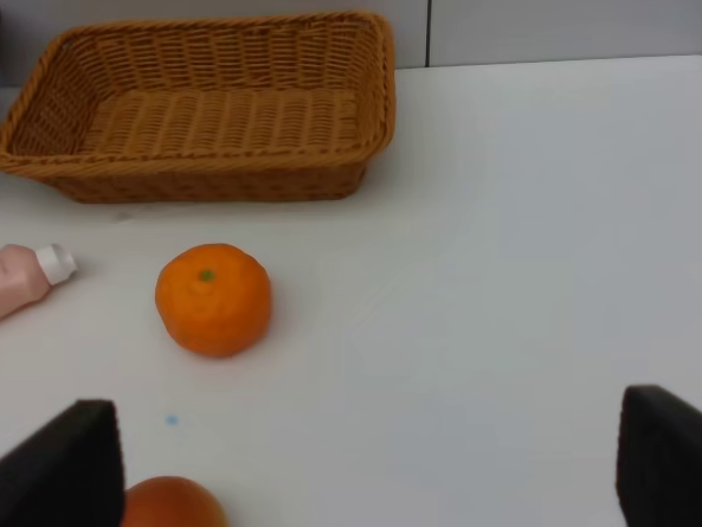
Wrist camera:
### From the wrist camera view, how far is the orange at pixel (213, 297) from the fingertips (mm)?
Around 312 millimetres, I'd say.

